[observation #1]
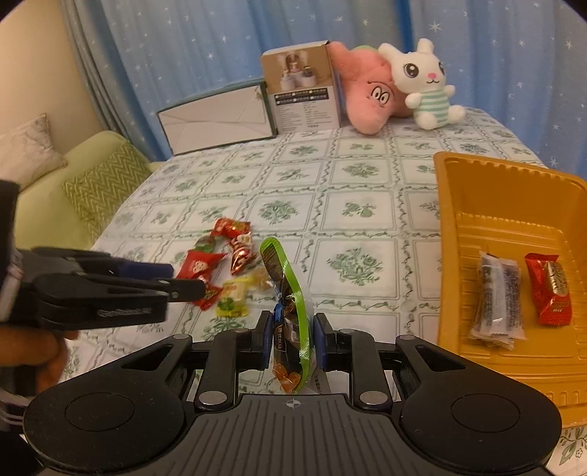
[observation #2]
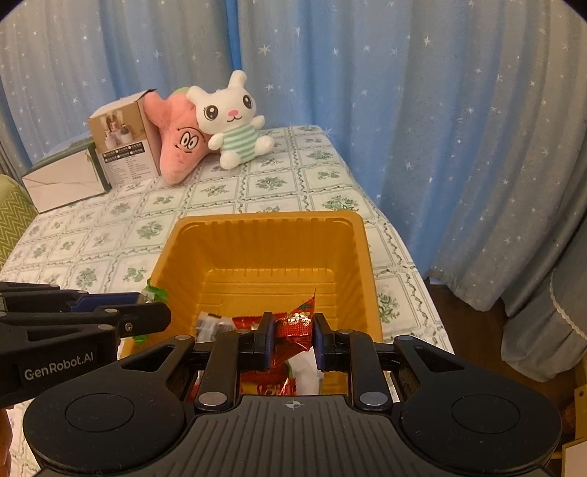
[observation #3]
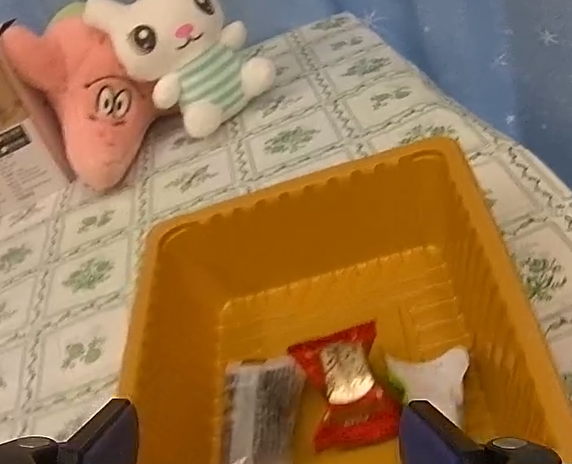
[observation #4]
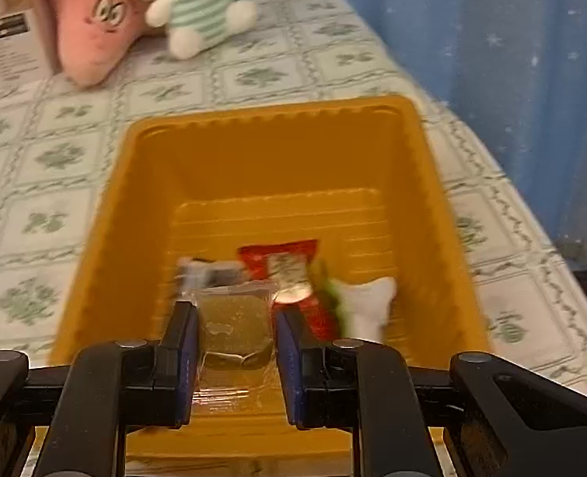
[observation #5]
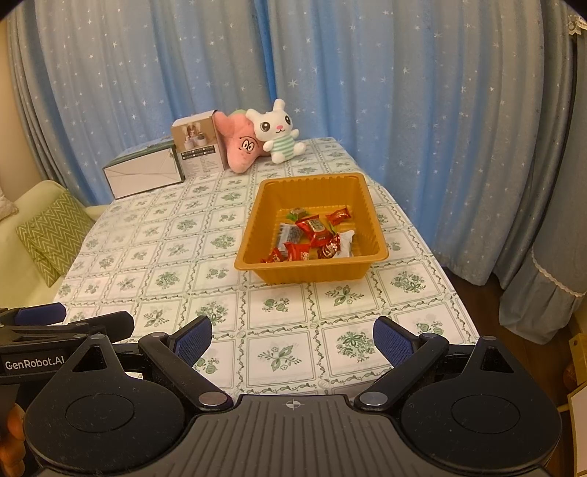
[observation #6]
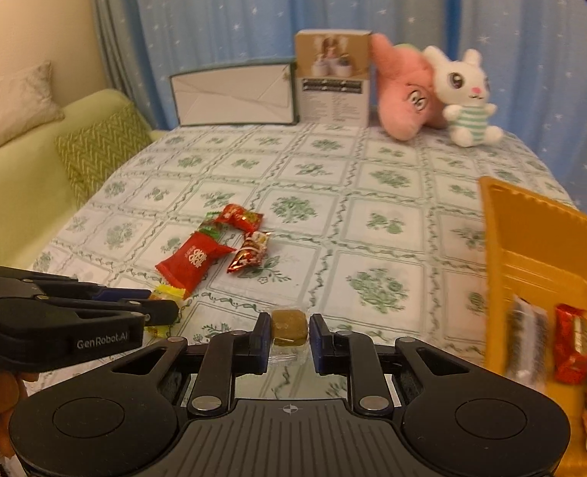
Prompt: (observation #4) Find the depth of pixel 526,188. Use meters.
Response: 1.086

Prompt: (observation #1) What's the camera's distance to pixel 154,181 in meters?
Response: 0.534

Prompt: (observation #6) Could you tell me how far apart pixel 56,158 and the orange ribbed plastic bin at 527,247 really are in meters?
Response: 1.452

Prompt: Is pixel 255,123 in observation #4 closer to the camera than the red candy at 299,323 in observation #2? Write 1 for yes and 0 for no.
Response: 0

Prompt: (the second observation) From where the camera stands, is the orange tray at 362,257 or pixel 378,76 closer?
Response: orange tray at 362,257

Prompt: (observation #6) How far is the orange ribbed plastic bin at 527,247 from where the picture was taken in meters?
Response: 0.232

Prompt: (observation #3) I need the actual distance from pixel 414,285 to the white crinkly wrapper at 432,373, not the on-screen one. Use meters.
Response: 0.092

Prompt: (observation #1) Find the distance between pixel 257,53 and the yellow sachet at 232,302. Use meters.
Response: 0.858

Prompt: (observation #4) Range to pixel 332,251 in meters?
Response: 0.409

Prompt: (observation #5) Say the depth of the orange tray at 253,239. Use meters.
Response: 0.446

